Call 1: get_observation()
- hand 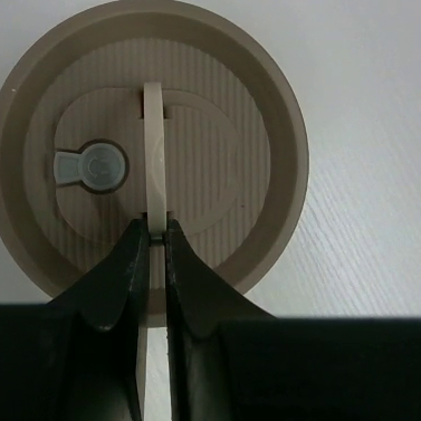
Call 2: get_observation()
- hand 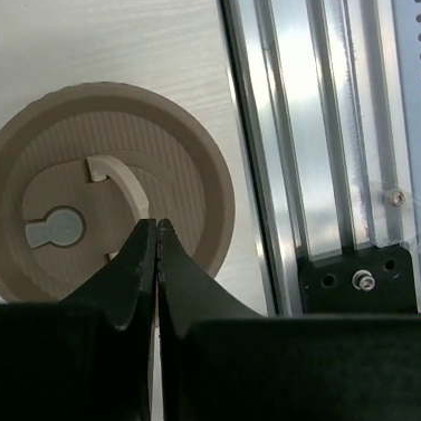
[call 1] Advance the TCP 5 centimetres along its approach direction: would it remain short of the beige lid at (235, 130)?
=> no
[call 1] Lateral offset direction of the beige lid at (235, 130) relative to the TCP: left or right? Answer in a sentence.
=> Relative to my fingers, the beige lid at (235, 130) is on my right.
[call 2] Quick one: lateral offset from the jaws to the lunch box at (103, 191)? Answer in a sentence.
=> In the left-right direction, the lunch box at (103, 191) is displaced from the claw by 2.2 centimetres left.
